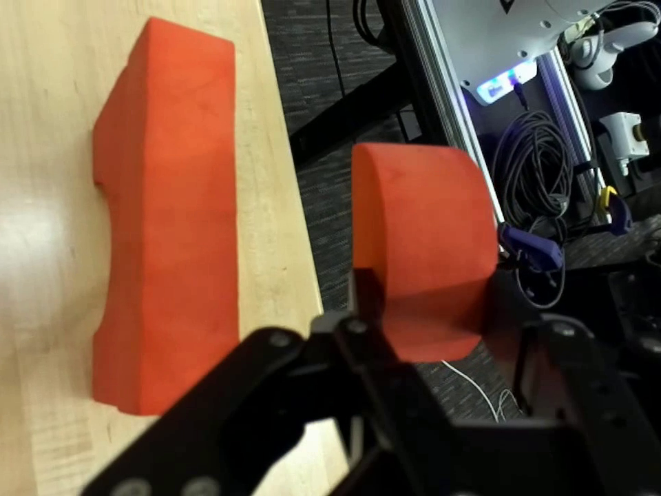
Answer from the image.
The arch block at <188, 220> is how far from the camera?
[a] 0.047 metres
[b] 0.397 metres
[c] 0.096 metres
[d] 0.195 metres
[d] 0.195 metres
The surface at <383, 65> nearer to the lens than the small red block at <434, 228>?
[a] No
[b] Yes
[a] No
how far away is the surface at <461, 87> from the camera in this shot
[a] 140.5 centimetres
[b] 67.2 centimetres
[b] 67.2 centimetres
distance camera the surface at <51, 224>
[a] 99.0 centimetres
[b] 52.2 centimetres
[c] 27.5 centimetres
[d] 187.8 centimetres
[c] 27.5 centimetres
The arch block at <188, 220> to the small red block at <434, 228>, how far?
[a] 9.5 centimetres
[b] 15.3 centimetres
[a] 9.5 centimetres
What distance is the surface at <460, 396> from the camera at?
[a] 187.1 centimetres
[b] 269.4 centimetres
[a] 187.1 centimetres
